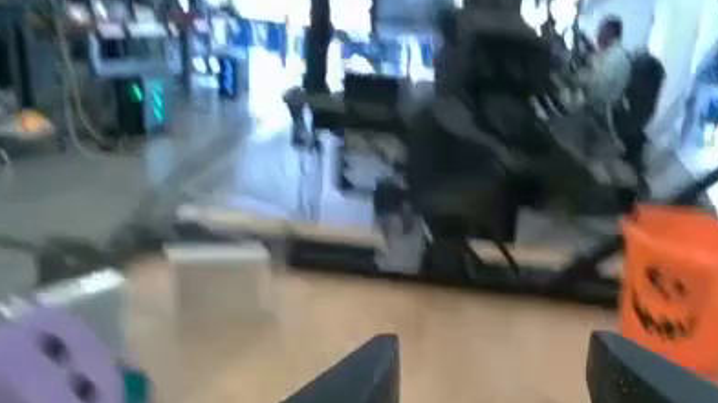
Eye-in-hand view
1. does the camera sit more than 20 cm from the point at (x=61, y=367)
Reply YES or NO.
YES
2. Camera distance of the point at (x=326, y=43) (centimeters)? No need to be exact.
117 cm
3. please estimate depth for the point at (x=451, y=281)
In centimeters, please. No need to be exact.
70 cm
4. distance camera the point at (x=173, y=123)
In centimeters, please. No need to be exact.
543 cm
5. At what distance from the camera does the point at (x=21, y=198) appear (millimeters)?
3511 mm
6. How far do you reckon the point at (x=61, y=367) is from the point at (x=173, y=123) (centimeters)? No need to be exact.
535 cm
